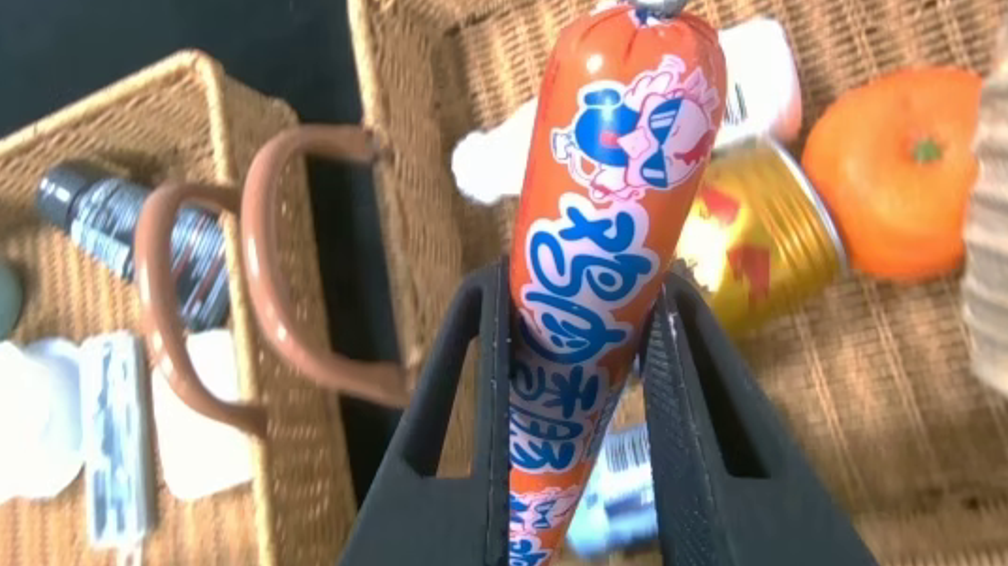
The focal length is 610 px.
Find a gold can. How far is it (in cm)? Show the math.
Position in the image: (766, 232)
Edges: (689, 266), (812, 185)
Apparent size = sqrt((812 - 689)^2 + (266 - 185)^2) = 147 px
True size ≈ 4.9 cm
Depth = focal length * true size / apparent size = 610 * 4.9 / 147 = 20.3 cm
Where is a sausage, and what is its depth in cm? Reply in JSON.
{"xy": [610, 194], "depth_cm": 9.2}
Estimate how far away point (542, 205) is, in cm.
10.0
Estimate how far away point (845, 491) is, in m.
0.248
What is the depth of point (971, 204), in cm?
18.0
